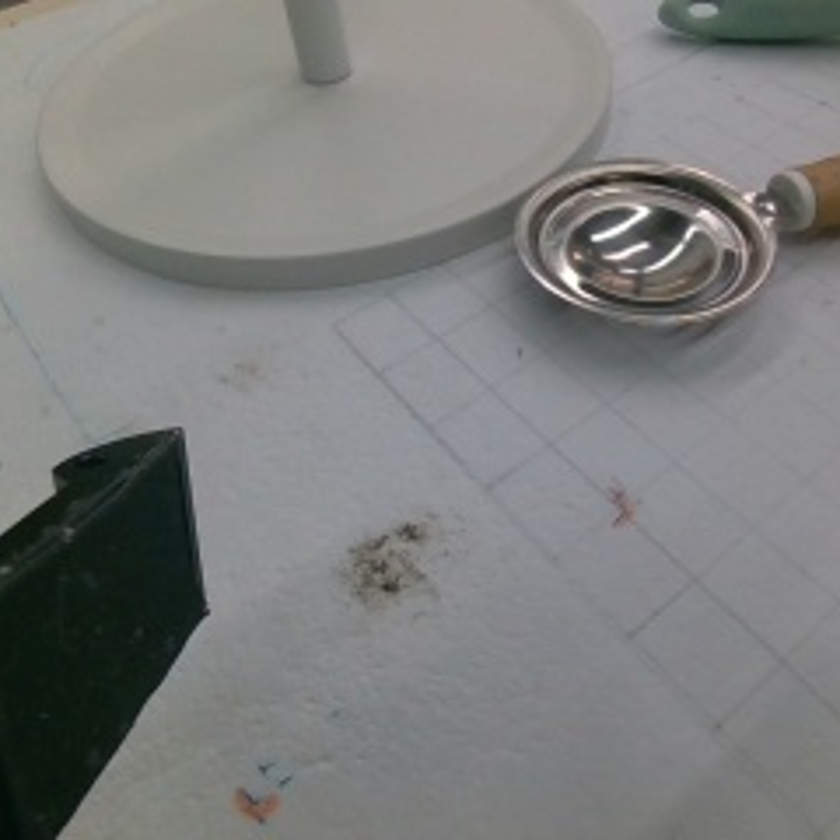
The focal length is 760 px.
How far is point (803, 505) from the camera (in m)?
0.176
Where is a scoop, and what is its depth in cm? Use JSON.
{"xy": [645, 239], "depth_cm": 21.6}
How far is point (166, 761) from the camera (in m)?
0.148
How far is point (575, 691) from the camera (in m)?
0.153
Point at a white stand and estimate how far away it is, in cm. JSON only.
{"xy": [264, 166], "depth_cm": 24.9}
